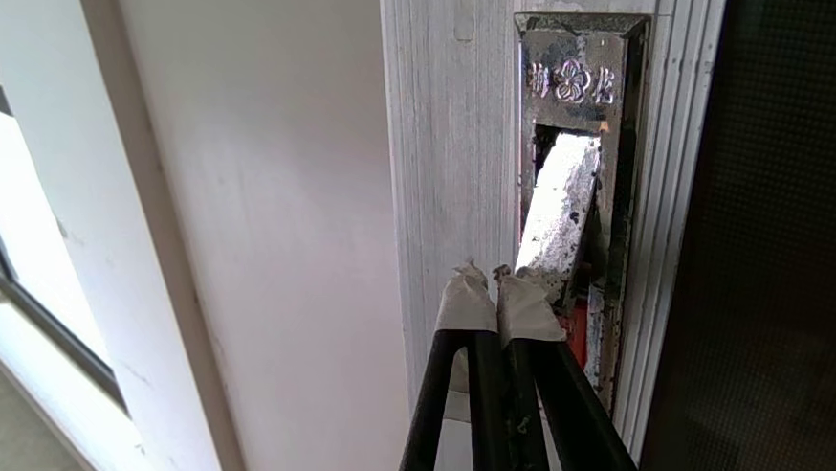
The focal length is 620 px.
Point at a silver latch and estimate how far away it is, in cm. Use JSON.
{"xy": [561, 204], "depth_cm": 13.5}
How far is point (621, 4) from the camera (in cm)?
12.1
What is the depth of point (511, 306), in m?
0.12
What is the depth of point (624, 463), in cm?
8.4
